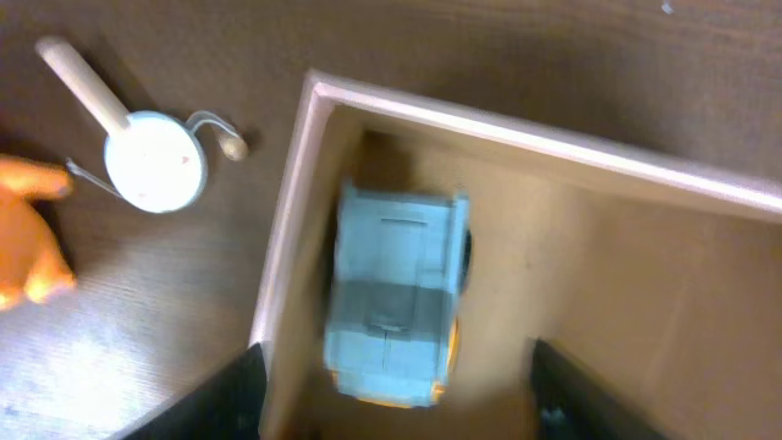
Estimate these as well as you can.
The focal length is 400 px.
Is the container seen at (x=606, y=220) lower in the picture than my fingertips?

No.

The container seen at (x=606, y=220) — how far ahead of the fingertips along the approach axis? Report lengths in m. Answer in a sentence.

The remaining forward travel before the fingers are even with the container seen at (x=606, y=220) is 0.112 m.

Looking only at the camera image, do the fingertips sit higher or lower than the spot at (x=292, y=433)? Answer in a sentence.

In the camera image, the fingertips appear higher than the spot at (x=292, y=433).

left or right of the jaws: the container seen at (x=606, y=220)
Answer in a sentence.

The side of the gripper that the container seen at (x=606, y=220) is on is the right.

